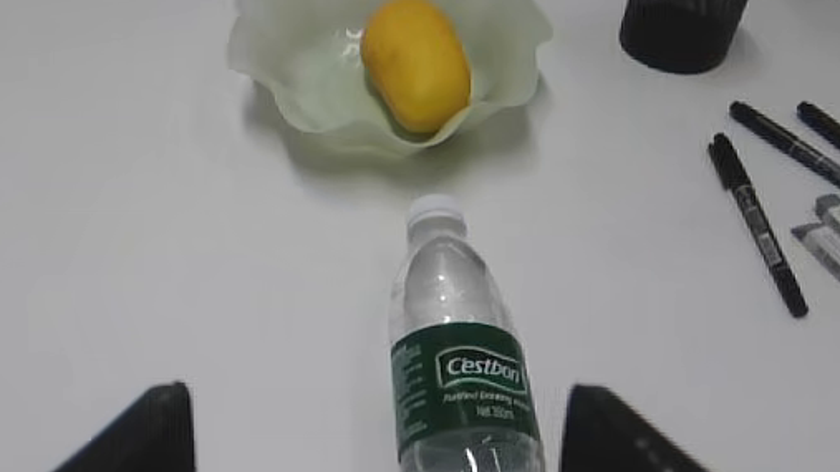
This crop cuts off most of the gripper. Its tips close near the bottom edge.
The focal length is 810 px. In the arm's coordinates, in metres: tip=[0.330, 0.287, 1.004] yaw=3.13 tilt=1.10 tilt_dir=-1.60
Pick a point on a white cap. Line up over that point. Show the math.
White cap: at (431, 206)
Going straight down, the gripper lands: below the image
Error right in the image: about 0.042 m
Error up in the image: about 0.241 m
Image right, in the arm's axes = (cos(yaw), sin(yaw)) = (cos(3.13), sin(3.13)) = (-1.000, 0.012)
Image up, in the arm's axes = (-sin(yaw), cos(yaw)) = (-0.012, -1.000)
Move = error right * image right + error up * image up = 0.042 * (-1.000, 0.012) + 0.241 * (-0.012, -1.000) = (-0.045, -0.240) m
New position = tip + move = (0.330, 0.287) + (-0.045, -0.240) = (0.285, 0.047) m
Length of the move = sqrt((-0.045)^2 + (-0.240)^2) = 0.244 m
Lined up to begin with (within 0.02 m)? 0.244 >= 0.02, so no
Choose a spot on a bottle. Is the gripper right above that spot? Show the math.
Bottle: at (468, 438)
Going straight down, the gripper lands: below the image
Error right in the image: about 0.049 m
Error up in the image: about 0.105 m
Image right, in the arm's axes = (cos(yaw), sin(yaw)) = (cos(3.13), sin(3.13)) = (-1.000, 0.012)
Image up, in the arm's axes = (-sin(yaw), cos(yaw)) = (-0.012, -1.000)
Move = error right * image right + error up * image up = 0.049 * (-1.000, 0.012) + 0.105 * (-0.012, -1.000) = (-0.050, -0.104) m
New position = tip + move = (0.330, 0.287) + (-0.050, -0.104) = (0.280, 0.183) m
Length of the move = sqrt((-0.050)^2 + (-0.104)^2) = 0.115 m
Lined up (within 0.02 m)? 0.115 >= 0.02, so no
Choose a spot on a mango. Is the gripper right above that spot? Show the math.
Mango: at (413, 55)
Going straight down, the gripper lands: below the image
Error right in the image: about 0.038 m
Error up in the image: about 0.368 m
Image right, in the arm's axes = (cos(yaw), sin(yaw)) = (cos(3.13), sin(3.13)) = (-1.000, 0.012)
Image up, in the arm's axes = (-sin(yaw), cos(yaw)) = (-0.012, -1.000)
Move = error right * image right + error up * image up = 0.038 * (-1.000, 0.012) + 0.368 * (-0.012, -1.000) = (-0.042, -0.368) m
New position = tip + move = (0.330, 0.287) + (-0.042, -0.368) = (0.288, -0.081) m
Length of the move = sqrt((-0.042)^2 + (-0.368)^2) = 0.370 m
Lined up (within 0.02 m)? 0.370 >= 0.02, so no
